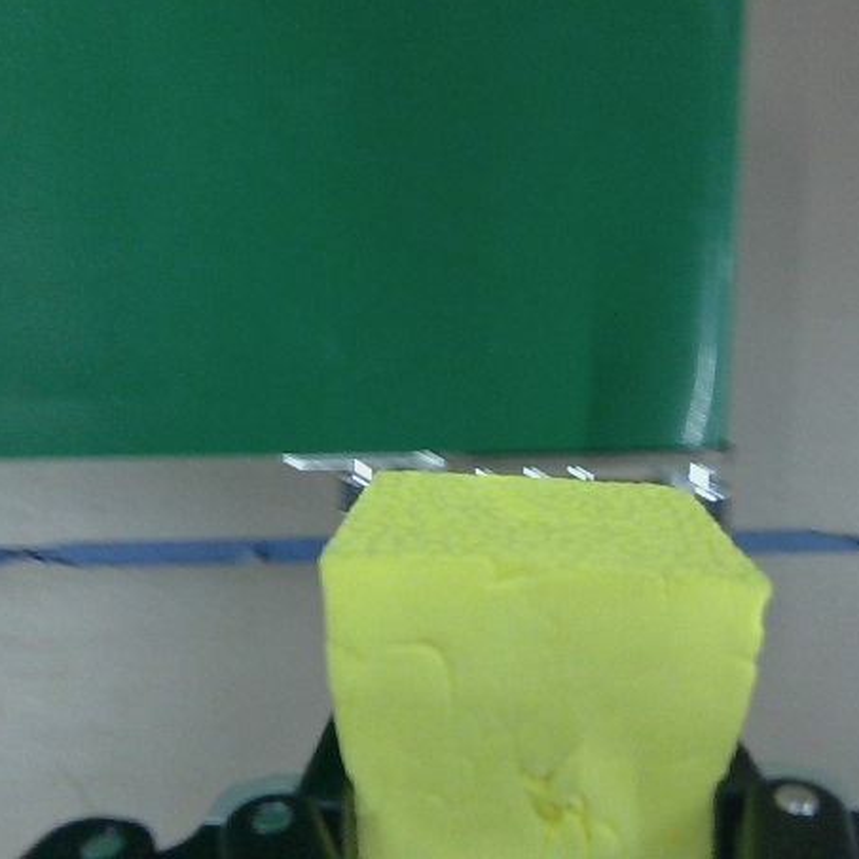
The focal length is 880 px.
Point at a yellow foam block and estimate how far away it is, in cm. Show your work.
Location: (547, 639)
Endpoints: (328, 665), (755, 665)
Span in the image = 755 - 328 = 427 px
Real span ≈ 6.0 cm
Depth = focal length * real span / span in the image = 880 * 6.0 / 427 = 12.4 cm
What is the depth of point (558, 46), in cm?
24.6
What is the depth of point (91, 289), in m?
0.251
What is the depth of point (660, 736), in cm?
12.4
